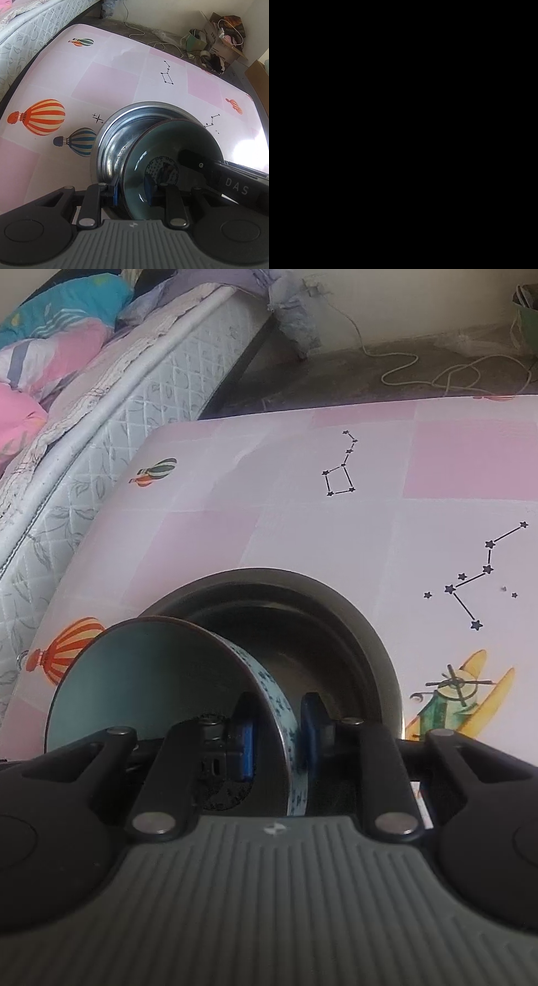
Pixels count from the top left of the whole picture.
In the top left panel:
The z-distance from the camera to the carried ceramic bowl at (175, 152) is 16.7 cm.
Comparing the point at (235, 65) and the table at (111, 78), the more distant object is the point at (235, 65).
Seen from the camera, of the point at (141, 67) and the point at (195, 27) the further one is the point at (195, 27).
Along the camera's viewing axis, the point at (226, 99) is 33.4 cm out.
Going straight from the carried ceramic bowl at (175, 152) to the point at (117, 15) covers 163.9 cm.
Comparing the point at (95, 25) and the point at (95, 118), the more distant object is the point at (95, 25).
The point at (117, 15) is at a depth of 122.1 cm.
